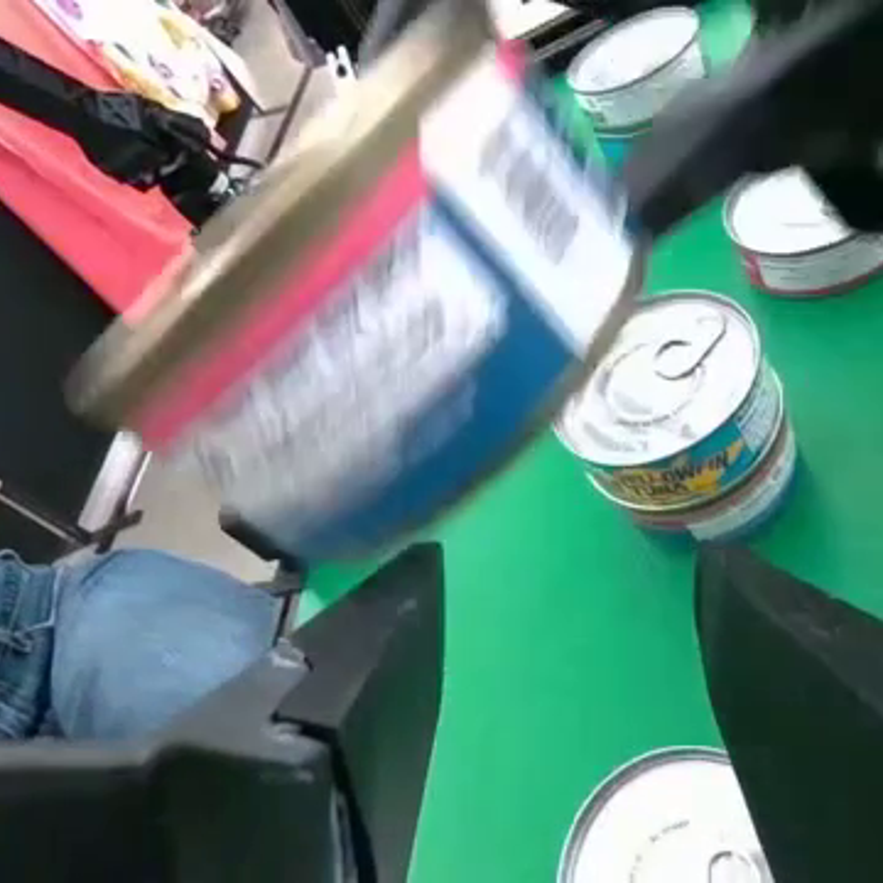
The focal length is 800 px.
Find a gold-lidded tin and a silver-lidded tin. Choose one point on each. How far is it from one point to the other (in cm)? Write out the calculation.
Gold-lidded tin: at (378, 327), depth: about 10.8 cm
Silver-lidded tin: at (668, 425), depth: about 29.0 cm
Difference across the image: about 8.0 cm
Depth difference = 29.0 - 10.8 = 18.2 cm
Total distance = sqrt(difference across the image^2 + depth difference^2) = sqrt(8.0^2 + 18.2^2) = 19.9 cm
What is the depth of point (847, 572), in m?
0.301
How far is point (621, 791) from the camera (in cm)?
26.4
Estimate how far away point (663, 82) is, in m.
0.477
